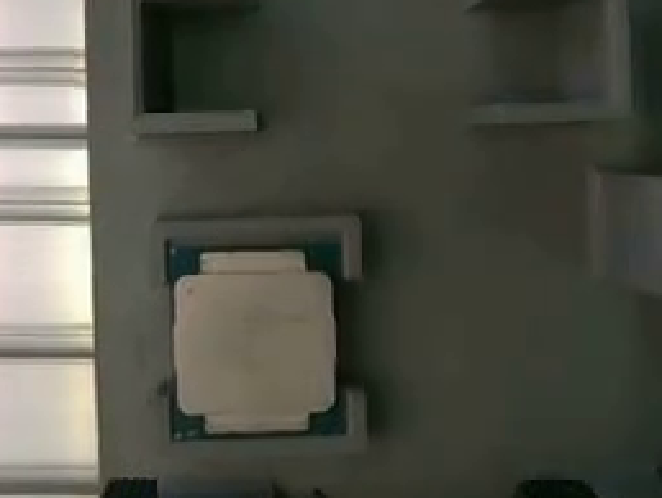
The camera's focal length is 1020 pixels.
<question>Measure how far the spot at [339, 340] and the spot at [327, 106] are from each other. Give it in cm. Round it. Use a full sentence.</question>
<answer>The segment joining the spot at [339, 340] and the spot at [327, 106] has a length of 7 centimetres.</answer>
<question>distance between the spot at [278, 440] and the spot at [381, 93] (cm)? Round it. Use a full sentence.</question>
<answer>Going straight from the spot at [278, 440] to the spot at [381, 93] covers 10 centimetres.</answer>
<question>How far is the spot at [347, 355] to the spot at [481, 414] (cm)? Round it. Use a full sentence.</question>
<answer>Between the spot at [347, 355] and the spot at [481, 414], the distance is 4 centimetres.</answer>
<question>How much distance separates the camera from the spot at [339, 340] (cm)? Round it. Use a full sentence.</question>
<answer>The estimated depth of the spot at [339, 340] from the camera is 29 centimetres.</answer>
<question>depth from camera for the spot at [381, 93]
Give it in cm. Round it. Tell me briefly.</question>
<answer>The spot at [381, 93] sits 29 centimetres from the camera.</answer>
<question>What depth does the camera see the spot at [347, 355] at (cm)? Round it. Use a full sentence.</question>
<answer>In camera coordinates, the spot at [347, 355] has a depth of 29 centimetres.</answer>
